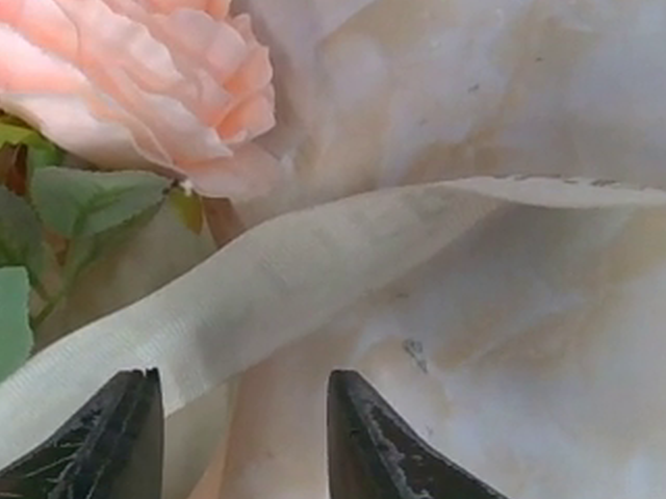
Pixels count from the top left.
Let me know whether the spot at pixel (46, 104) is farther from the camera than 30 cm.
Nope.

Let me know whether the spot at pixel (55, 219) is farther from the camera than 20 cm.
Nope.

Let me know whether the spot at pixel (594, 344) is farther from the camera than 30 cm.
Nope.

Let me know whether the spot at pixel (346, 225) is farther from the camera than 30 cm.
Nope.

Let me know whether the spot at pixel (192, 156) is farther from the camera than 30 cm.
Nope.

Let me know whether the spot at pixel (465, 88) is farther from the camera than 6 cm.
Yep.

